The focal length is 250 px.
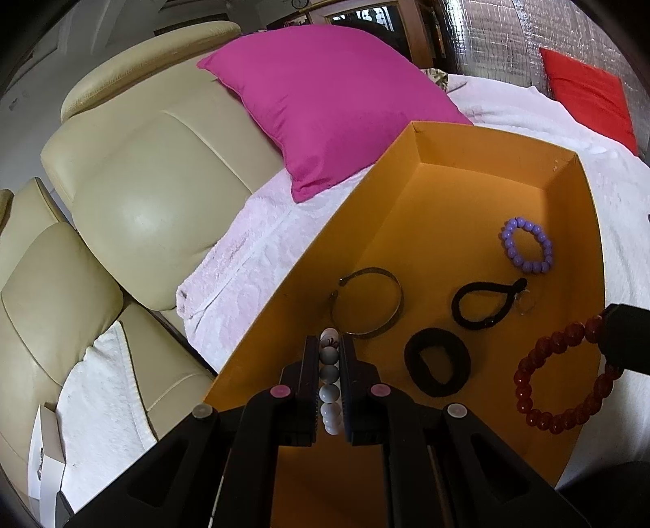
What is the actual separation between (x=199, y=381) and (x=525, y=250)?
0.344 m

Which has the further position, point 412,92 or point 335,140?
point 412,92

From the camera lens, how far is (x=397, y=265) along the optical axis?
0.209m

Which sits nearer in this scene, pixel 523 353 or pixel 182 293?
pixel 523 353

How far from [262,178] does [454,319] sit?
1.085ft

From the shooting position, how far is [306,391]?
0.266 ft

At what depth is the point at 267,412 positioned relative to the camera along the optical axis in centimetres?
6.8

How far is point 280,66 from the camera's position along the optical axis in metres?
0.265

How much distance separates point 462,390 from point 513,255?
0.116 m

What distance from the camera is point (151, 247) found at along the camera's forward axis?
289 millimetres

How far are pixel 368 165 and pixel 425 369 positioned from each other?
0.289 metres

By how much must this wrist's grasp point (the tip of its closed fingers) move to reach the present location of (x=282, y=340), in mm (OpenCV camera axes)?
(-31, 11, 51)

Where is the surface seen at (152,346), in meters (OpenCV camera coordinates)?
(-0.245, 0.095, 0.285)

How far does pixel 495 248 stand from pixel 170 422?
1.100 ft

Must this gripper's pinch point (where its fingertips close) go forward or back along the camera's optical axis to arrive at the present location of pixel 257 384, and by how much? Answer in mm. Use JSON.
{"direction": "forward", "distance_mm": 40}

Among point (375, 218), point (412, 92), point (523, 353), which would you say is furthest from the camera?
point (412, 92)

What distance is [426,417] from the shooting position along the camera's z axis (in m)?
0.070

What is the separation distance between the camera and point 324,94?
0.271 m

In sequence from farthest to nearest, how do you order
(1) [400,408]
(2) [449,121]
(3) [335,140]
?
1. (2) [449,121]
2. (3) [335,140]
3. (1) [400,408]

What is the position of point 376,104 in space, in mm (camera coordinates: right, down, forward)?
(74, -249, 286)

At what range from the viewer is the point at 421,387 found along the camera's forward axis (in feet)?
0.459

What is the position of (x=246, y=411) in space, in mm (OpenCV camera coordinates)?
(-25, 42, 68)

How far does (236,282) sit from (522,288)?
285 mm

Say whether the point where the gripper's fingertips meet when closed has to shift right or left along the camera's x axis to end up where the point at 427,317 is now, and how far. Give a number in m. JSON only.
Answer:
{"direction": "right", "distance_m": 0.076}

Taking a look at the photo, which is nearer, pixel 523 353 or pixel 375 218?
pixel 523 353

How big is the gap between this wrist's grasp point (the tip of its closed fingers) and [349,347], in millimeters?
24

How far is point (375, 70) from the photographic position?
0.963ft
